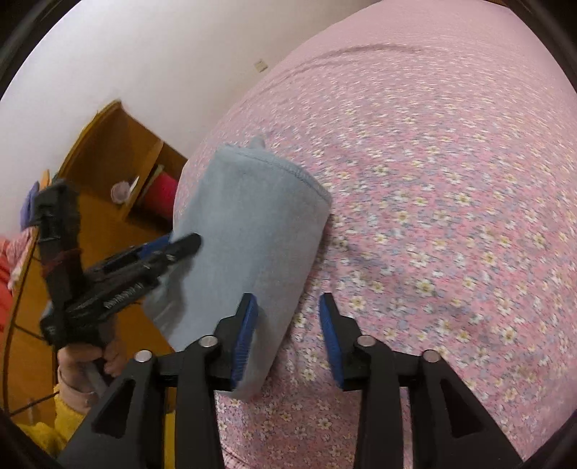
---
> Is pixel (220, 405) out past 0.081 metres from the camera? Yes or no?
Yes
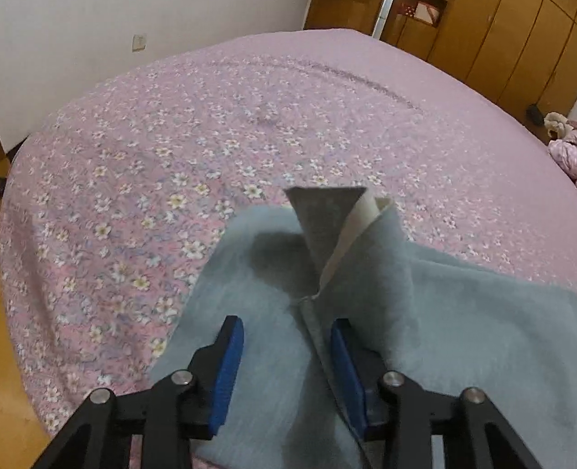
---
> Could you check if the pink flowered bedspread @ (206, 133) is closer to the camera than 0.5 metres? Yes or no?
Yes
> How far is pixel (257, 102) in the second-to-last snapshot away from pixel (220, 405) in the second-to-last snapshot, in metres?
0.404 metres
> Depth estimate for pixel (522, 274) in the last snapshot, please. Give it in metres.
0.216 metres
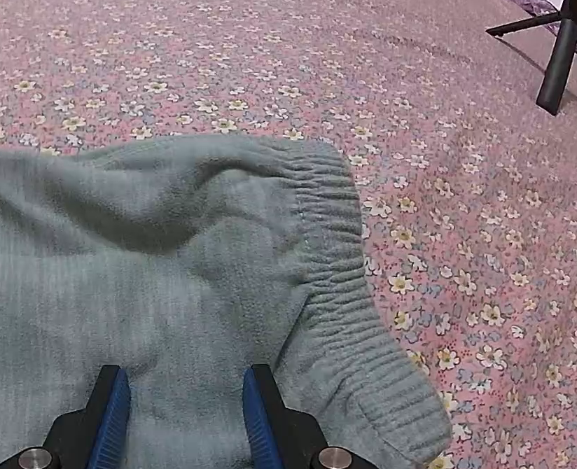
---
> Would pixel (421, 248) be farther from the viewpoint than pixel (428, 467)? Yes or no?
Yes
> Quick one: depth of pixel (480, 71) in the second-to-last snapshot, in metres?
2.076 metres
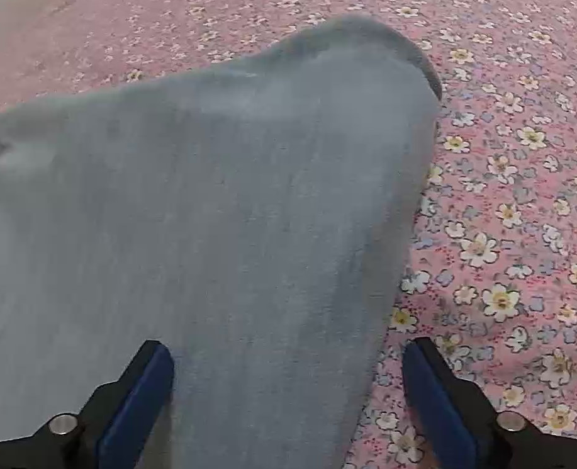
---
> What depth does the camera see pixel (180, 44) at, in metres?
0.204 metres
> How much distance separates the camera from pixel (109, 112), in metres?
0.183 metres
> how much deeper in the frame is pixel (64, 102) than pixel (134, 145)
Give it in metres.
0.035 metres
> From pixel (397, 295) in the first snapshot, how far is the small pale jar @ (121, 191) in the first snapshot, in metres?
1.222 metres
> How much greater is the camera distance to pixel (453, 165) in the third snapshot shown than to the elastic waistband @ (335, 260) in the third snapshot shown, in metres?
0.087 metres
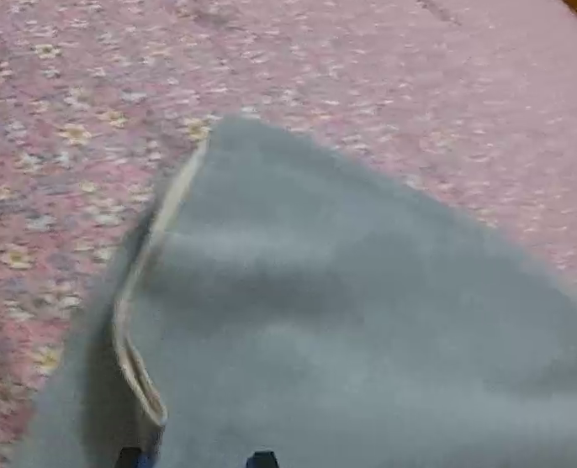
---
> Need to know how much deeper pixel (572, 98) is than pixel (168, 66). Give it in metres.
0.339 metres
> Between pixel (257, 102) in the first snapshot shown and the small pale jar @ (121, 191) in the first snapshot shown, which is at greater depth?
The small pale jar @ (121, 191) in the first snapshot shown
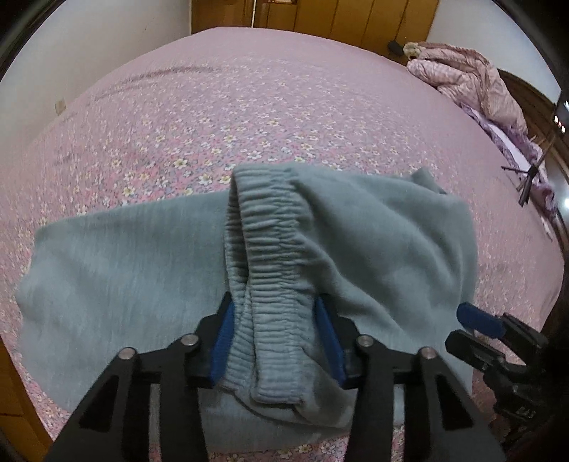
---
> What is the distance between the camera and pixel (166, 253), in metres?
0.131 metres
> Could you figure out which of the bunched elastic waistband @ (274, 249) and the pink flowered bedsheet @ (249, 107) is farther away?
The pink flowered bedsheet
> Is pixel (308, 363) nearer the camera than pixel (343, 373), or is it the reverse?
Pixel (343, 373)
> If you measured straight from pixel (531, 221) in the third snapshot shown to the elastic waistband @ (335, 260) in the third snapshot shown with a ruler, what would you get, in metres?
0.145 metres
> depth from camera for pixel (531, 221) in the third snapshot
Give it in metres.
0.212 metres
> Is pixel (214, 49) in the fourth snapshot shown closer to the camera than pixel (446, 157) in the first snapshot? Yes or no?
No
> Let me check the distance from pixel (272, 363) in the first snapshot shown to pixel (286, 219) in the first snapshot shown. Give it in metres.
0.094 metres
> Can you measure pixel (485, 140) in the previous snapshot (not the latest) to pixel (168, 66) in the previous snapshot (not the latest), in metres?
0.237 metres
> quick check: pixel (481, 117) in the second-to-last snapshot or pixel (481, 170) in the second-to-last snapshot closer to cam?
Pixel (481, 170) in the second-to-last snapshot
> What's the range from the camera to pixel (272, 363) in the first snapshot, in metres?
0.130 metres
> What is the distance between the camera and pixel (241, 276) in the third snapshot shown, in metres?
0.130 metres
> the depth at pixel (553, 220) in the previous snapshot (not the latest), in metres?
0.353 metres
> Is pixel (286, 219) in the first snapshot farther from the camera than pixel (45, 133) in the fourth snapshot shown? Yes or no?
No
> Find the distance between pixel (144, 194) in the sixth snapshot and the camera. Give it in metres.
0.153 metres
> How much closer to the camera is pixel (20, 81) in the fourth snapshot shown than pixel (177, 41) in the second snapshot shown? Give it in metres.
1.071 metres
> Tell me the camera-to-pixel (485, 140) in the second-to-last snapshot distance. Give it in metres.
0.367 metres
